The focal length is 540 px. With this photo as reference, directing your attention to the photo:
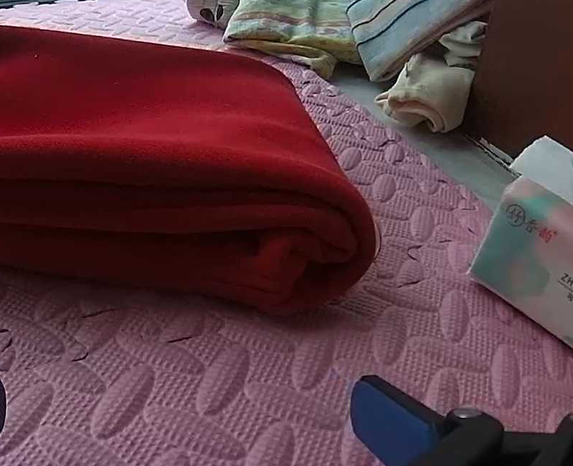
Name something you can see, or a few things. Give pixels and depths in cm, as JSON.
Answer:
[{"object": "folded red garment", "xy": [107, 155], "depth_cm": 19.0}]

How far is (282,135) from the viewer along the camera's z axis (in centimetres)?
23.7

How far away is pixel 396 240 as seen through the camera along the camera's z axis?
0.275 m

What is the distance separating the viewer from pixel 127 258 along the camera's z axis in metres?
0.206

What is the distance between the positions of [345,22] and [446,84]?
0.522ft

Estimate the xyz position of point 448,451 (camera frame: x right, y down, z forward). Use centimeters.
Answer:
(2.7, 3.4, 7.8)

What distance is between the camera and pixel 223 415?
0.572 ft

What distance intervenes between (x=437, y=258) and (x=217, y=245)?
0.402 ft

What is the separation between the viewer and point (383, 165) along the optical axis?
341 millimetres

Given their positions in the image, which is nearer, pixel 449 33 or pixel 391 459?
pixel 391 459

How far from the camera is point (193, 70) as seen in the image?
28.4cm

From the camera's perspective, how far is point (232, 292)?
21.1 cm

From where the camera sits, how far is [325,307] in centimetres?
22.7

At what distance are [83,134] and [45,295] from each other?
6.9 cm

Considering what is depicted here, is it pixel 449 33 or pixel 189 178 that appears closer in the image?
pixel 189 178

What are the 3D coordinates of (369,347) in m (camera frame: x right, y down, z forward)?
(0.034, 0.045, 0.211)

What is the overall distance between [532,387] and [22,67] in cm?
27.8
